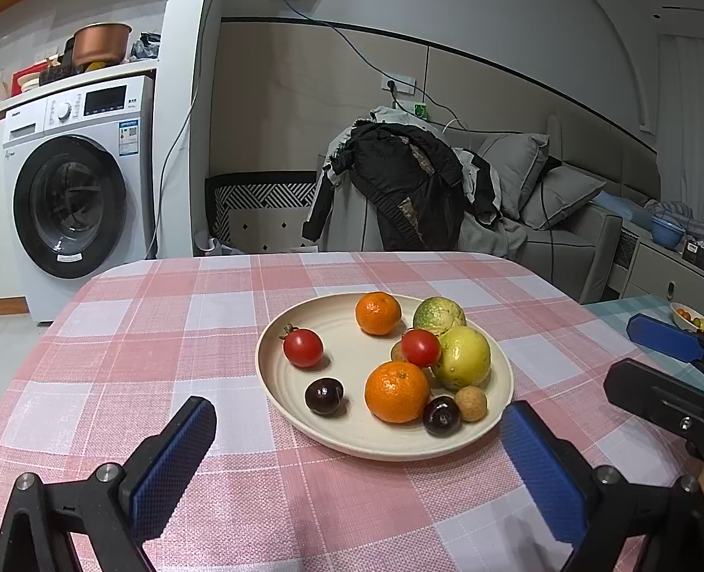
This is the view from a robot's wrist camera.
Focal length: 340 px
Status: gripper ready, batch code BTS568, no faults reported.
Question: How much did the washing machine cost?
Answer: The photo can't tell me that.

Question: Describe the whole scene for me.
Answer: In an indoor room, a plate holding orange, red, yellow-green and dark fruits rests on a table covered by a checked cloth. Behind it are a grey sofa with cushions and a dark jacket draped over some furniture. A white washing machine stands on the left, and dark gripper parts with blue pads reach in from the bottom and right.

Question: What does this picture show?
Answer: A plate of mixed fruit sits on a table with a pink and white checked cloth, with robot gripper fingers at the edges of the view.

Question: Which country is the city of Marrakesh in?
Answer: Marrakesh is in Morocco.

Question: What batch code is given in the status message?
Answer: BTS568

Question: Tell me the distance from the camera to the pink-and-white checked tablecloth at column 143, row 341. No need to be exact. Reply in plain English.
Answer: Its depth is about 274 mm.

